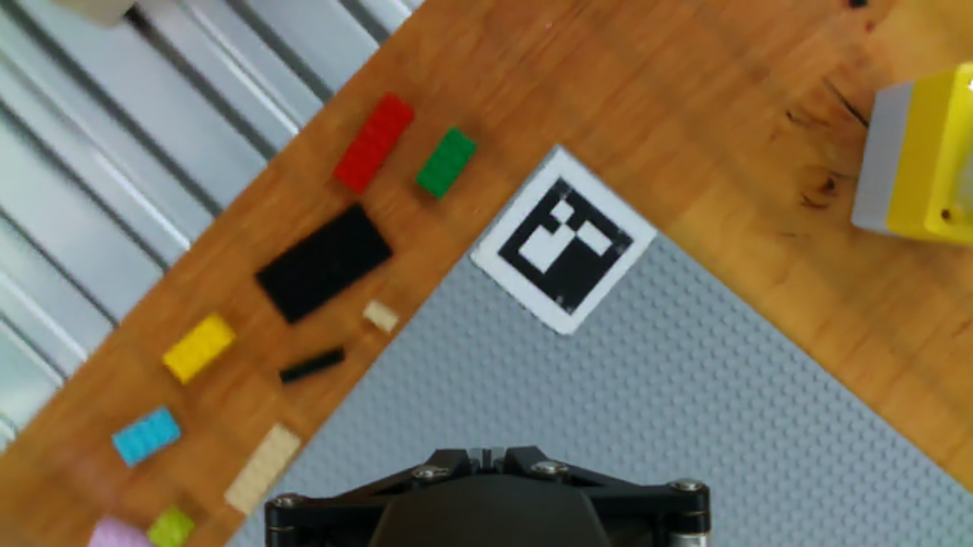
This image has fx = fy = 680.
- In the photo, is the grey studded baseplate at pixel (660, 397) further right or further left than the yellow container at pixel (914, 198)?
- left
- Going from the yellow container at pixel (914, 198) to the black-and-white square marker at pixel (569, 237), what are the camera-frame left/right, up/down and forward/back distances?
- left: 5.6 inches, down: 0.5 inches, forward: 2.0 inches
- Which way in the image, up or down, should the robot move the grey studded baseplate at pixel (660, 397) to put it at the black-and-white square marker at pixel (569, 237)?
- up
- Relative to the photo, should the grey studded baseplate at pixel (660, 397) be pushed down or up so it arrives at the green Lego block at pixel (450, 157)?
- up
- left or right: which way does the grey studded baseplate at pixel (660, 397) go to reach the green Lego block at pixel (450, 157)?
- left
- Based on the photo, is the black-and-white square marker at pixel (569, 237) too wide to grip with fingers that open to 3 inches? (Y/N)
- N
